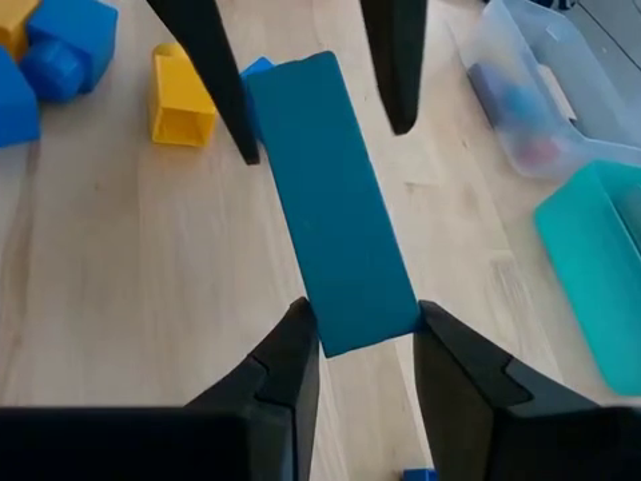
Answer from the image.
> How far from the camera would you say the teal bar @ (338,201) is? Use a full sentence.
The camera depth at the teal bar @ (338,201) is 10.2 centimeters.
> Work out which of the spot at pixel (246,169) and the spot at pixel (622,189) is closer to the camera. Use a full sentence.
In this photo, of the spot at pixel (246,169) and the spot at pixel (622,189), the one closer to the camera is the spot at pixel (246,169).
> how far the teal bar @ (338,201) from the spot at pixel (87,144)
Use a full sentence.
A string stretched from the teal bar @ (338,201) to the spot at pixel (87,144) would measure 18.7 centimeters.
> Say the depth of the spot at pixel (87,144). Use a full sentence.
Measured from the camera, the spot at pixel (87,144) is 23.2 centimeters away.
> The spot at pixel (273,110) and the spot at pixel (42,100): which one is nearer to the camera? Use a full sentence.
In this photo, of the spot at pixel (273,110) and the spot at pixel (42,100), the one closer to the camera is the spot at pixel (273,110).
> How far is the spot at pixel (155,389) from where the picture was taken? Use a full sentence.
The z-distance from the camera to the spot at pixel (155,389) is 19.2 centimeters.
